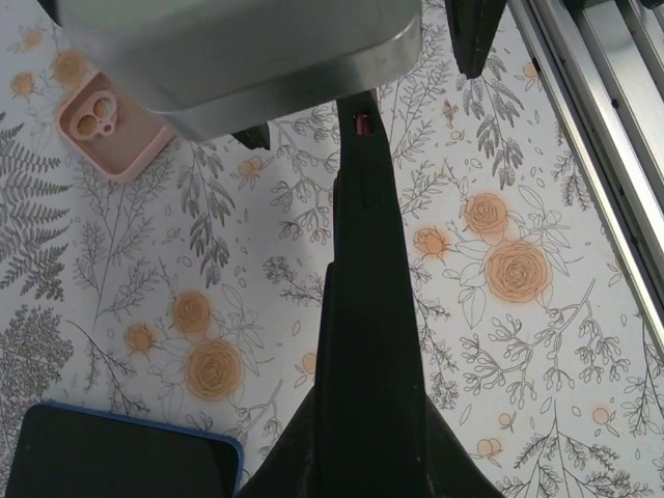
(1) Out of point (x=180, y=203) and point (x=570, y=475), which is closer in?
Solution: point (x=570, y=475)
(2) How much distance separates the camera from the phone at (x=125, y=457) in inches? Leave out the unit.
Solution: 11.3
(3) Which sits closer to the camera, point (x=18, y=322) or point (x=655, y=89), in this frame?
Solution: point (x=655, y=89)
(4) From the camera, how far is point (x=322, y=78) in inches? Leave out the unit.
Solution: 2.5
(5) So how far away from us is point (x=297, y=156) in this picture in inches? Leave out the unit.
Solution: 12.2
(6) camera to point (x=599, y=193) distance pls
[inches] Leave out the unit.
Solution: 10.7
